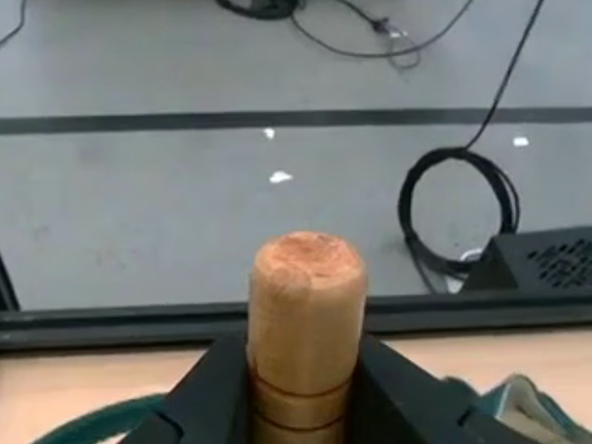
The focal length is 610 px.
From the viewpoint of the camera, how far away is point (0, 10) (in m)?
2.003

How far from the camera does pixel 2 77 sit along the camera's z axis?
1782 mm

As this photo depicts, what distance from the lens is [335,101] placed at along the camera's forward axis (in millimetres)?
1874

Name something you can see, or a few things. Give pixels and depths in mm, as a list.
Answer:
- wooden tool handle [303, 355]: 86 mm

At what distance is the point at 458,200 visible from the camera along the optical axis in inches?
64.20

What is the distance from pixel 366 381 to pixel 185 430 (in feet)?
0.094

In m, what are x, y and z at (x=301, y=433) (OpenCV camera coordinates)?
(0.001, 0.032, 0.092)

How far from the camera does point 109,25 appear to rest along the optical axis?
201.0 cm

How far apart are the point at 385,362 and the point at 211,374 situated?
26 mm

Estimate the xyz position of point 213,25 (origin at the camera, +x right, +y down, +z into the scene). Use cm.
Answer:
(-28.5, -67.0, 207.1)

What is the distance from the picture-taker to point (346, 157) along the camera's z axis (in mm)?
1725

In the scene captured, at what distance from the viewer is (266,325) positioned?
86mm

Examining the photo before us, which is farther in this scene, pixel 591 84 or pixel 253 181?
pixel 591 84

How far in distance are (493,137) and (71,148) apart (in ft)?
4.006

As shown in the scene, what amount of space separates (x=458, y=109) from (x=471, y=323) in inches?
65.35

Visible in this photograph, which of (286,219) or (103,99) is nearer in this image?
(286,219)

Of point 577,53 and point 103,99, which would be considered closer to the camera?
point 103,99

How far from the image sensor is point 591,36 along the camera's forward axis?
2289mm
